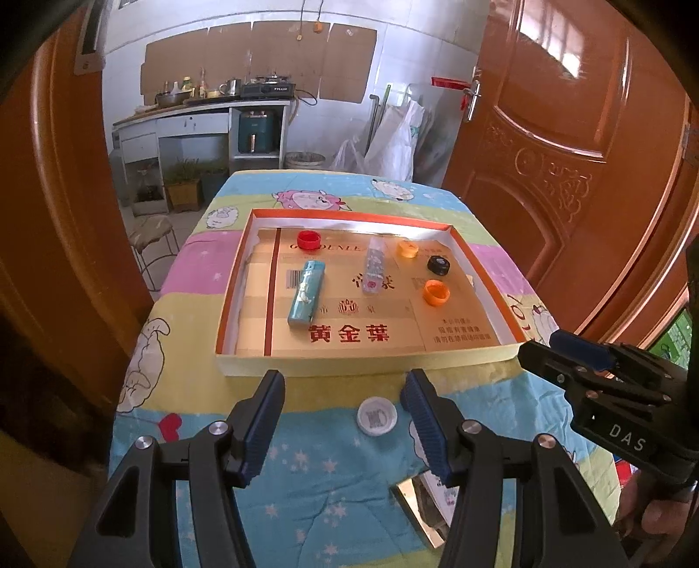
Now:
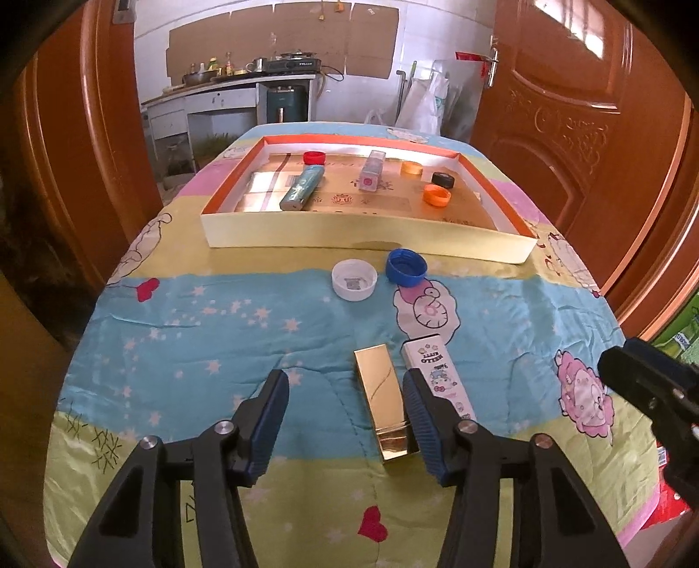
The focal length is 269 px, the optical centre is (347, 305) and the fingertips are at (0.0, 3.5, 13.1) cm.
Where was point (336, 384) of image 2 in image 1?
[375, 509]
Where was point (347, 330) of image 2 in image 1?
[378, 468]
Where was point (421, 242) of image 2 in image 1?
[429, 365]
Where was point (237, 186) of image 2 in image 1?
[236, 290]
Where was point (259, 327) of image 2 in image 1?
[302, 471]
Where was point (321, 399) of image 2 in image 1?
[365, 521]
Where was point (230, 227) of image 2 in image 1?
[248, 367]
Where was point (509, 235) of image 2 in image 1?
[503, 347]
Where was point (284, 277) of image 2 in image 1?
[312, 416]
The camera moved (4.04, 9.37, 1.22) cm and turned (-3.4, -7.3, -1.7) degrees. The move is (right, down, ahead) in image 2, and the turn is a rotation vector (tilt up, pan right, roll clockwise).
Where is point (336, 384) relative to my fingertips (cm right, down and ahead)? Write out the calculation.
In image 1: (375, 509)
Lens distortion: too large to triangulate
Depth ≈ 14.2 cm
Right of the camera = (x − centre x) × depth ÷ focal length = (336 − 347) × 14.2 ÷ 269 = -0.6 cm
Down from the camera = (y − centre y) × depth ÷ focal length = (384 − 305) × 14.2 ÷ 269 = 4.2 cm
From the fingertips = (right, down, depth) − fingertips = (-0.6, 4.2, 14.2) − (0.0, 3.5, 13.1) = (-0.6, 0.7, 1.1) cm
Would closing now pinch that exact spot? maybe
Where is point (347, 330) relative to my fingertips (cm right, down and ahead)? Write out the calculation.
In image 1: (378, 468)
Lens distortion: too large to triangulate
Depth ≈ 16.3 cm
Right of the camera = (x − centre x) × depth ÷ focal length = (347 − 347) × 16.3 ÷ 269 = 0.0 cm
Down from the camera = (y − centre y) × depth ÷ focal length = (330 − 305) × 16.3 ÷ 269 = 1.5 cm
From the fingertips = (right, down, depth) − fingertips = (0.0, 1.5, 16.3) − (0.0, 3.5, 13.1) = (0.0, -2.0, 3.2) cm
Would closing now pinch that exact spot? no
